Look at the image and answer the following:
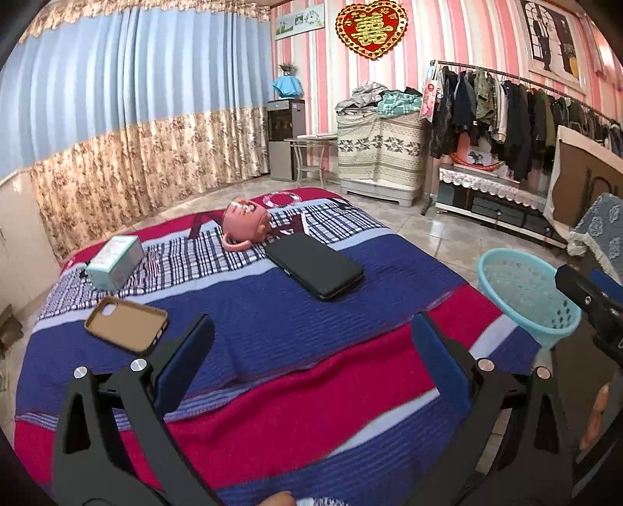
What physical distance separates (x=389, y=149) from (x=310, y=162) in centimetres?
113.0

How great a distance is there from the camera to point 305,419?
0.165 metres

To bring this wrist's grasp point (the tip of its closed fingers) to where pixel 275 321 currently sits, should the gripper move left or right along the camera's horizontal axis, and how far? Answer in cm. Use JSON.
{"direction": "left", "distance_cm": 4.0}

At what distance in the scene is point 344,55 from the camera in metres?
2.018

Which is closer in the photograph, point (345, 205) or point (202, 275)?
point (202, 275)

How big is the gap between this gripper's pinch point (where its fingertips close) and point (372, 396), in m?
0.125

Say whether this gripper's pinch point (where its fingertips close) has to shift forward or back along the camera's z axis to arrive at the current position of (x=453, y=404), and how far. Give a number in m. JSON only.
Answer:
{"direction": "back", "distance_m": 0.070}

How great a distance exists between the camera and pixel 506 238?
1.477 m

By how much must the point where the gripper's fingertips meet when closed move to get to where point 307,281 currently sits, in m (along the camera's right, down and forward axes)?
(-0.004, 0.010, 0.182)

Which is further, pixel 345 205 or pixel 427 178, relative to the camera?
pixel 427 178

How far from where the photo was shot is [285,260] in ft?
1.157

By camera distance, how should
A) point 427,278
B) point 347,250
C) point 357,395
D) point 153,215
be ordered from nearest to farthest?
point 357,395
point 427,278
point 347,250
point 153,215

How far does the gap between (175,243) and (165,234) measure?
0.051m

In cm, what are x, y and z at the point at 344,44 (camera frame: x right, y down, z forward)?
(36.8, -225.5, 194.1)

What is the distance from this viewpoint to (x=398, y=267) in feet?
1.139

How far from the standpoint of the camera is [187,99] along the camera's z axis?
1911mm

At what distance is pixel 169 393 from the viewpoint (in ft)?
0.200

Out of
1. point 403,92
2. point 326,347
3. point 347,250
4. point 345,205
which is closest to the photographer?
point 326,347

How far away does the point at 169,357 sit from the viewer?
0.069 m

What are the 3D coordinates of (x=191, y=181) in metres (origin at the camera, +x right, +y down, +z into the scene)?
(-1.307, -0.724, 2.336)

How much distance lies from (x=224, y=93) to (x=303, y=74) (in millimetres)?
984

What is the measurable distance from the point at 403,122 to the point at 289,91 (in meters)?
1.487

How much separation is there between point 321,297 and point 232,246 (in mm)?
185

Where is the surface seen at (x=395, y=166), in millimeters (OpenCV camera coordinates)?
(716, -696, 1881)

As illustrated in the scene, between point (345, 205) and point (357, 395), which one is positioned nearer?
point (357, 395)

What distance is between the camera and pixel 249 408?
6.70 inches

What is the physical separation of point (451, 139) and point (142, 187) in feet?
9.219
